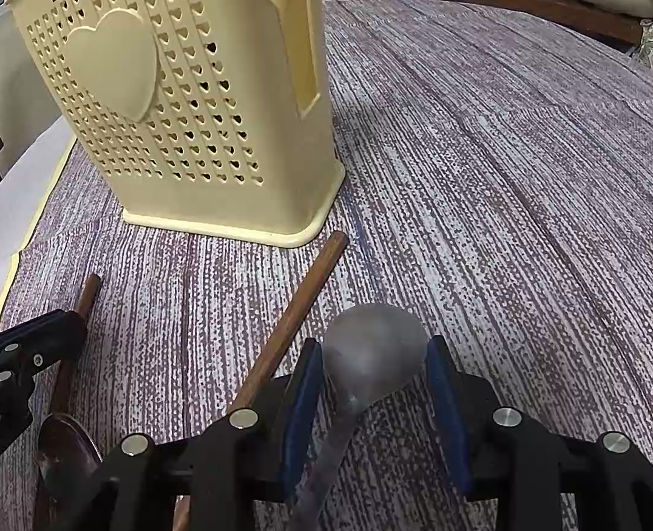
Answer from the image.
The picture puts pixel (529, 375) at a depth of 4.5 inches.
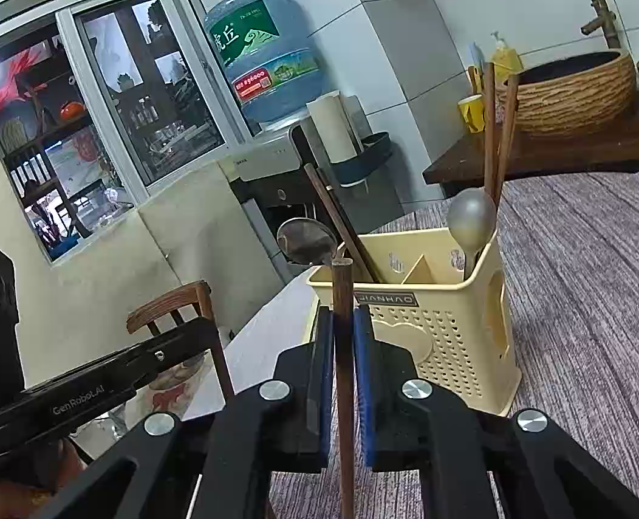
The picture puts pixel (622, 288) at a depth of 11.6 inches.
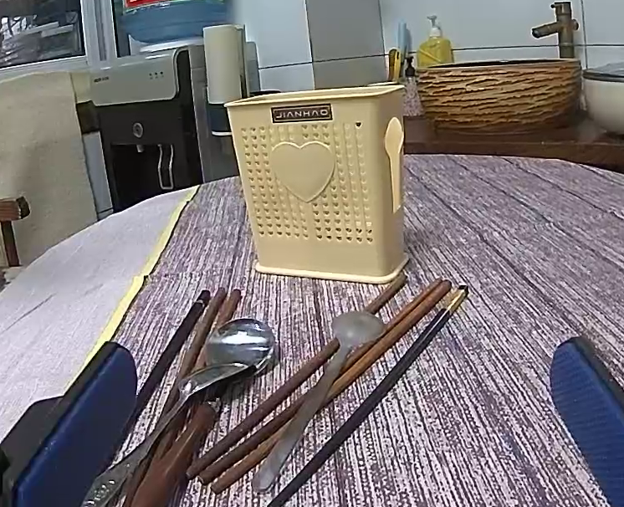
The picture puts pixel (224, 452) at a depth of 9.8 inches.
